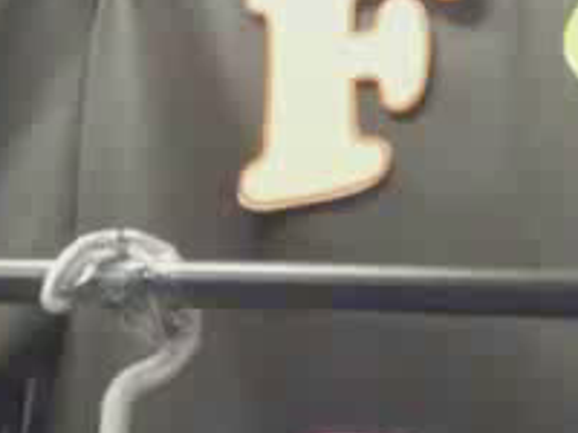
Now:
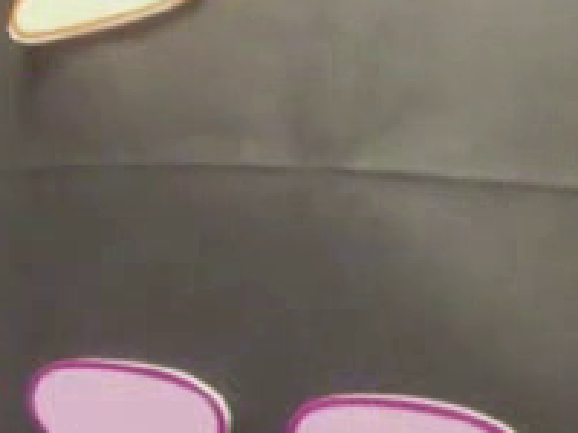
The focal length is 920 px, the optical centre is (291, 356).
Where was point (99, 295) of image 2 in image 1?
[332, 393]
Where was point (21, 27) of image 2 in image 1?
[249, 197]
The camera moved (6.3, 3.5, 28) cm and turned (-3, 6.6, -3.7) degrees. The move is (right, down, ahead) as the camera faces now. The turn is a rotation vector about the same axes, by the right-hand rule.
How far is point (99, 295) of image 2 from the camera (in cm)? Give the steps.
Same point in image 1: (332, 393)
Lens distortion: too large to triangulate
Estimated depth ≈ 54.8 cm
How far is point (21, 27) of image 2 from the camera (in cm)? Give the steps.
Same point in image 1: (249, 197)
Lens distortion: too large to triangulate
Estimated depth ≈ 62.9 cm
